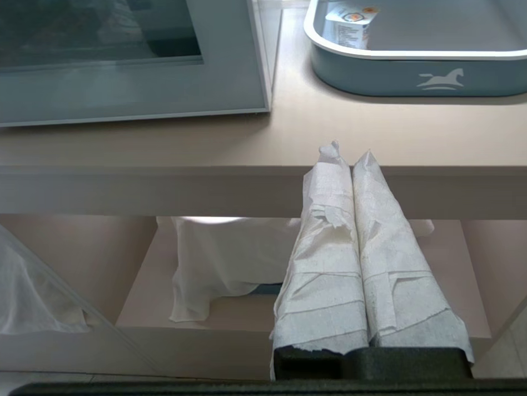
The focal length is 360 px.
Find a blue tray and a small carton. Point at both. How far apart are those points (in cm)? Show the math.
Blue tray: at (440, 78), depth ≈ 44.8 cm
Small carton: at (348, 25), depth ≈ 48.5 cm
Offset in the image plane ≈ 13.9 cm
Depth offset = 48.5 − 44.8 = 3.7 cm
Total distance = √(offset in the image plane² + depth offset²) = √(13.9² + 3.7²) = 14.4 cm
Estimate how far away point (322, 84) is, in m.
0.497
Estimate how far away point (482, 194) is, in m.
0.419
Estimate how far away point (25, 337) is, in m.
0.874
